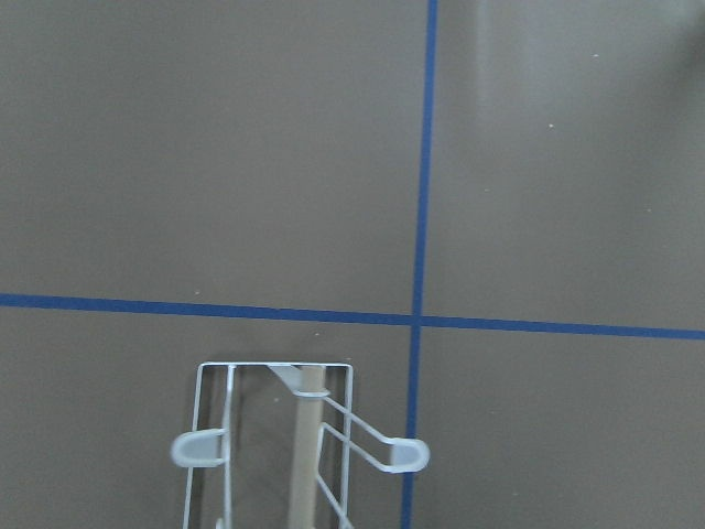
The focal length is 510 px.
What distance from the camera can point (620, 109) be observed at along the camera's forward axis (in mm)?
568

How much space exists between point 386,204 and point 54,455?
13.90 inches

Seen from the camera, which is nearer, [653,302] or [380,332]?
[380,332]

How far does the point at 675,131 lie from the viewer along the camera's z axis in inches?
22.97

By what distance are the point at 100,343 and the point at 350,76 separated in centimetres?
33.1

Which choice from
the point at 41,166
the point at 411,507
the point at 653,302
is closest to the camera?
the point at 41,166

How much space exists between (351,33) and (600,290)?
36.7 cm

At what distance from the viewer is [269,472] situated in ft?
1.45

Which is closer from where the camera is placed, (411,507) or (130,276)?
(130,276)

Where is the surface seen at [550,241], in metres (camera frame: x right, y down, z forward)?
(0.205, -0.026, 0.531)

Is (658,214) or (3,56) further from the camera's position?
(658,214)

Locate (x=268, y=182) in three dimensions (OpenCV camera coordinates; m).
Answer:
(-0.077, -0.077, 0.468)

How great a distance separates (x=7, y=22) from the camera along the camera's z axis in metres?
0.43

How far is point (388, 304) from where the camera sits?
484 millimetres

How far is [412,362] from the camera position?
48.4 centimetres

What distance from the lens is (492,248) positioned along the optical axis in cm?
51.5

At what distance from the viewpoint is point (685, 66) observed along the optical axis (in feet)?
1.95

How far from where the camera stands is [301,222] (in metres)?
0.47

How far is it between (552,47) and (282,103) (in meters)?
0.30

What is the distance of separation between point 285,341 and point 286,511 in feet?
0.48

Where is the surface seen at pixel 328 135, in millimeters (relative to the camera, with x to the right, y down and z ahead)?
(-23, -125, 486)

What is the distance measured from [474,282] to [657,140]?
0.925ft

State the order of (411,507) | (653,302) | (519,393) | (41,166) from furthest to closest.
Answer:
(653,302)
(519,393)
(411,507)
(41,166)
